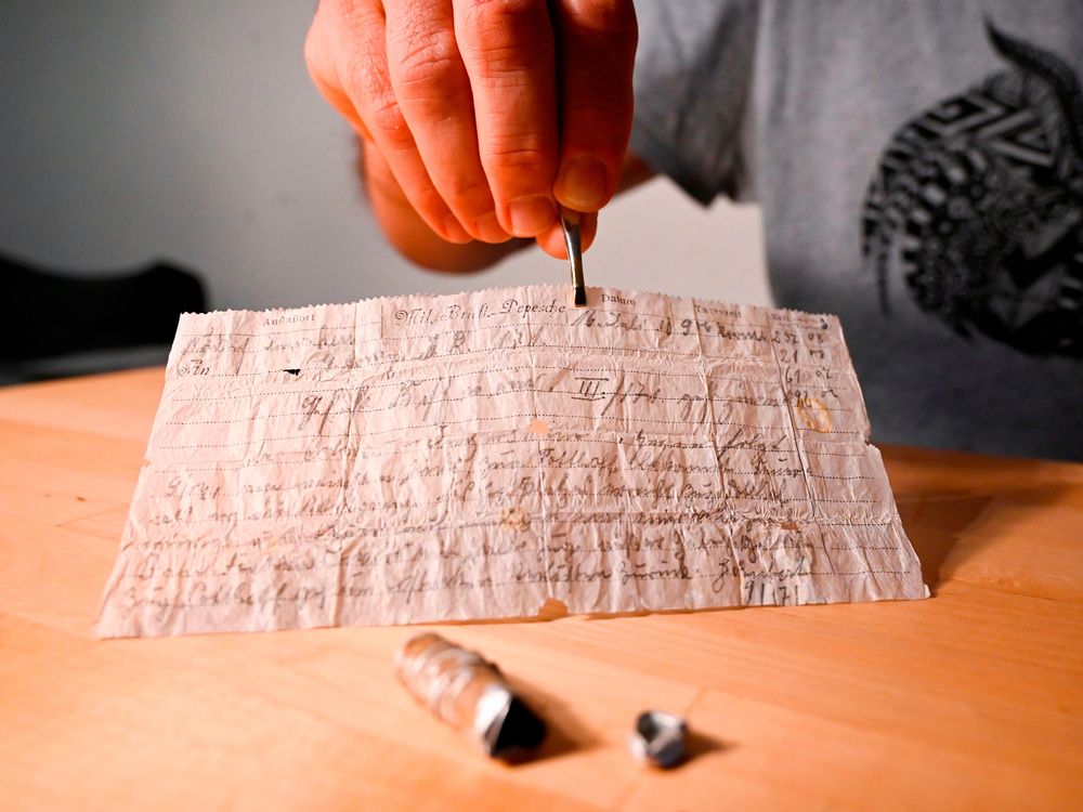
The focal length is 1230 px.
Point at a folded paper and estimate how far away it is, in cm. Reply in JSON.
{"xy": [500, 462], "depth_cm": 27.1}
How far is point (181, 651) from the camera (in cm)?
24.3
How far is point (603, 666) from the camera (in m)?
0.238
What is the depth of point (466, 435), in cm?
27.5
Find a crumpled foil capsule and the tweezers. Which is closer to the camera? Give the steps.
Crumpled foil capsule: at (469, 695), depth ≈ 21.8 cm
Tweezers: at (574, 253), depth ≈ 29.9 cm
Compare the depths: 21.8 < 29.9
Closer: crumpled foil capsule
